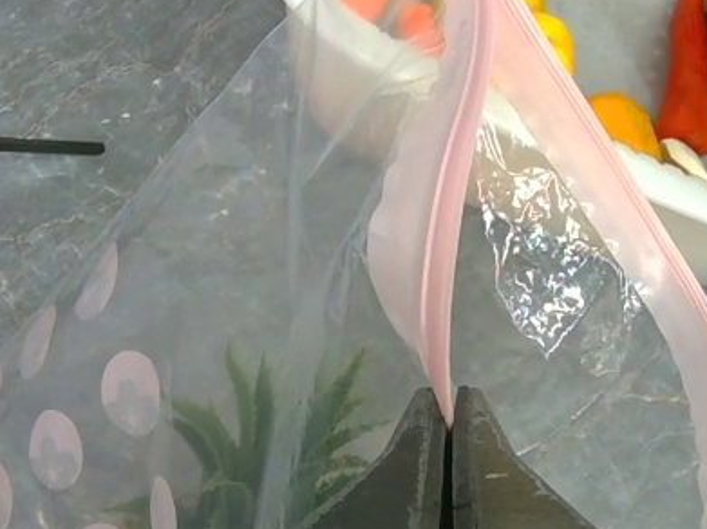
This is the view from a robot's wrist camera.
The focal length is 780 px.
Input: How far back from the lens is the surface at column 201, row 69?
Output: 45.8 cm.
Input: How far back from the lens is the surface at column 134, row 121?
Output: 44.4 cm.
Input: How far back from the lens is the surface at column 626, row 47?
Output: 49.5 cm.
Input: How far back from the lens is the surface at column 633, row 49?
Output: 49.6 cm.
